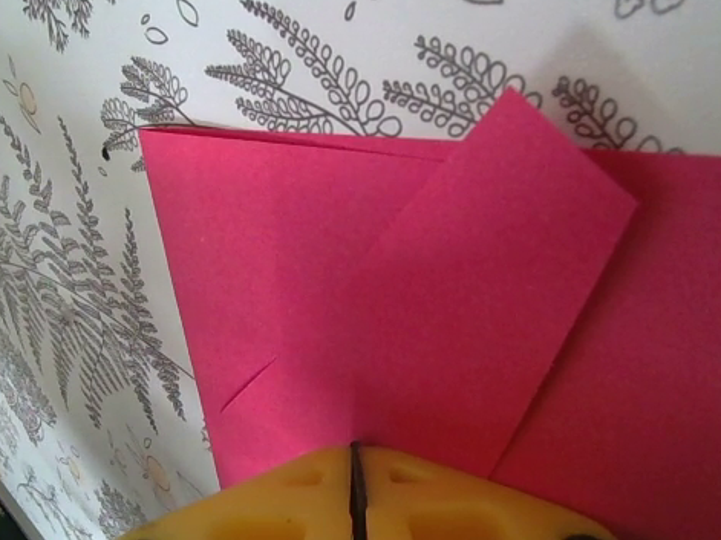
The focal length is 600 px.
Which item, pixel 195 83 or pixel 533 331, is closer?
pixel 533 331

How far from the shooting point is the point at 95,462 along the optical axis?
0.199 meters

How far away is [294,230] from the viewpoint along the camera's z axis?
85 millimetres

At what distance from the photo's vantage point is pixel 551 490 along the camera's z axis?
0.071 meters

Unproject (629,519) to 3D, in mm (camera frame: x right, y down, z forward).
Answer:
(29, 27, 65)

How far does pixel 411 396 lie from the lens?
0.080 m

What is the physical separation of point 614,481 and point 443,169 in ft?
0.125

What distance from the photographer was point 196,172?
97 mm

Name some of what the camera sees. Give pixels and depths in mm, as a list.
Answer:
- paper (470, 306): 68 mm

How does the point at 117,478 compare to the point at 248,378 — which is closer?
the point at 248,378

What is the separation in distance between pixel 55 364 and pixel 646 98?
0.193 metres

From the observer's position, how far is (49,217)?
0.152m

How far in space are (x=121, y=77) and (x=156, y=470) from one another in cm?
10.5

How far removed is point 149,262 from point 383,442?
0.063m

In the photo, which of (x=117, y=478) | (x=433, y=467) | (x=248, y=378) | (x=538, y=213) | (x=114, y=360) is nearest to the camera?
(x=538, y=213)

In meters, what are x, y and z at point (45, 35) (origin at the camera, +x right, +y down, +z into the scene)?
(-0.065, -0.048, 0.119)

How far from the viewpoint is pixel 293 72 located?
0.076m

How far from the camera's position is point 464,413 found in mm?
74
